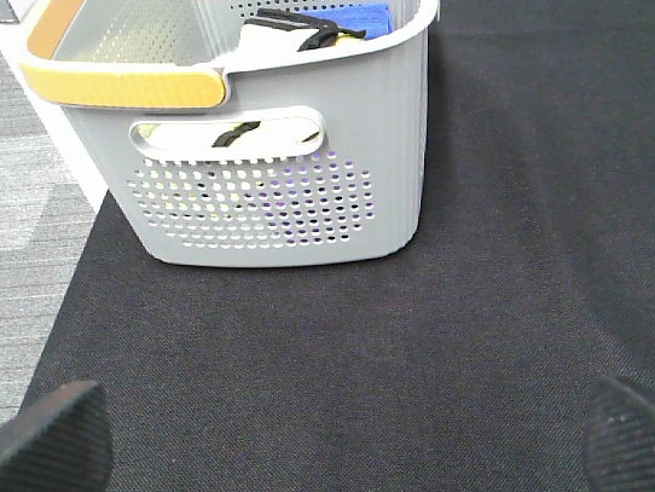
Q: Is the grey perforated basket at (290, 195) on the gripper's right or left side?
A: left
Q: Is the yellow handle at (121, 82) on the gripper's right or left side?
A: left
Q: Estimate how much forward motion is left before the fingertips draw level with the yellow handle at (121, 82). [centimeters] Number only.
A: 24.5
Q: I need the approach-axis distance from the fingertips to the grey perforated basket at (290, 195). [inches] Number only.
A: 11.5
